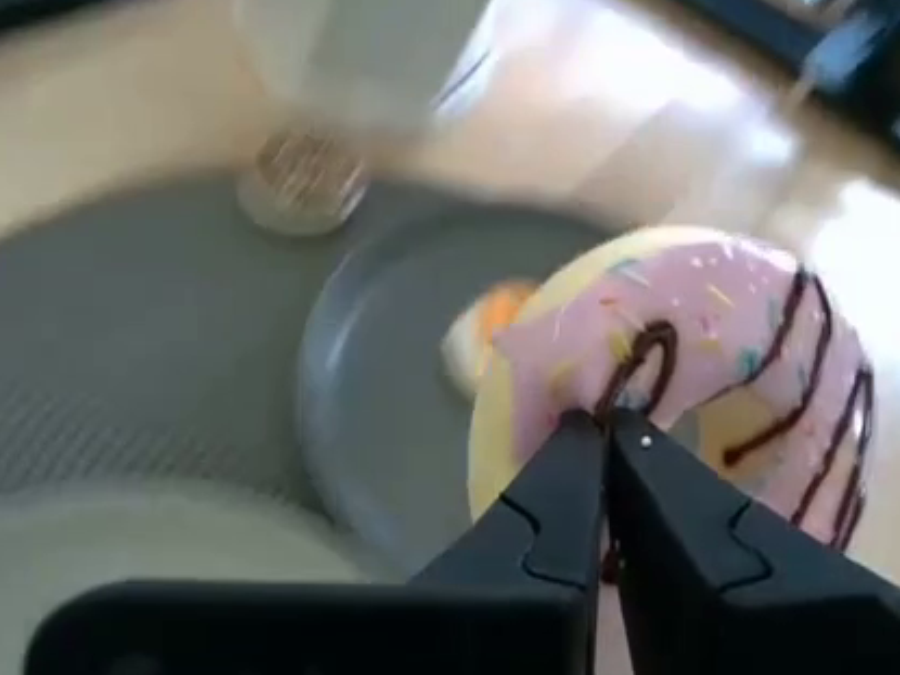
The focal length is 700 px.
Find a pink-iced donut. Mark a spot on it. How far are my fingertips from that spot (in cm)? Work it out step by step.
Where the fingertips would meet: at (580, 446), depth ≈ 11.0 cm
Pink-iced donut: at (773, 361), depth ≈ 11.8 cm
Ahead = object depth - fingertip depth = 11.8 - 11.0 = 0.8 cm
Right of the fingertips ≈ 3.3 cm
Down from the fingertips ≈ -1.3 cm
Distance = √(ahead² + right² + down²) = √(0.8² + 3.3² + (-1.3)²) = 3.6 cm
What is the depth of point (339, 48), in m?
0.31
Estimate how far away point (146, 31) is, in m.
0.35
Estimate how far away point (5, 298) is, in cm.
24.2
